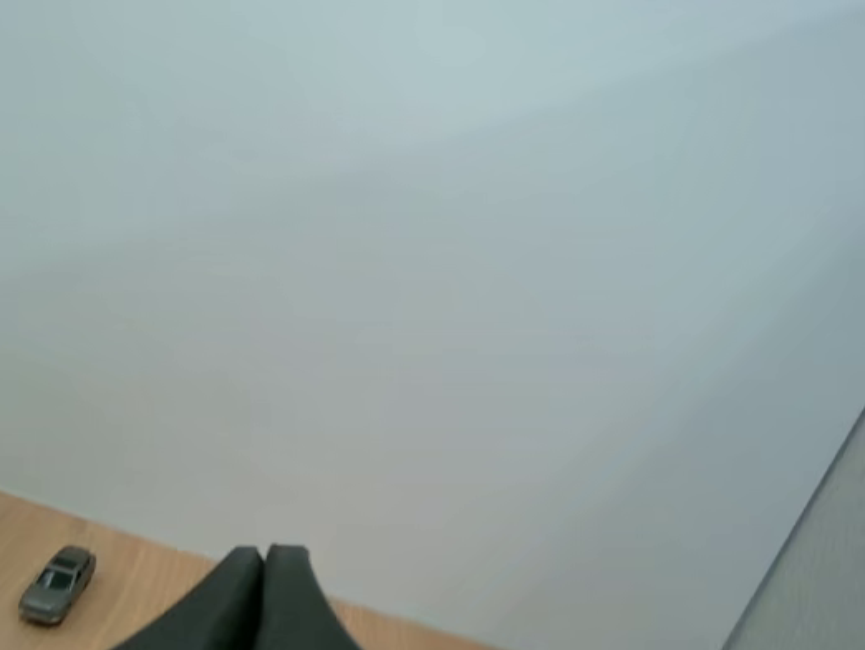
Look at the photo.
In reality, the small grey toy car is 2.6 cm wide.
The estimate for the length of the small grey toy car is 5.6 cm.
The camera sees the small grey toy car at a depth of 36.9 cm.
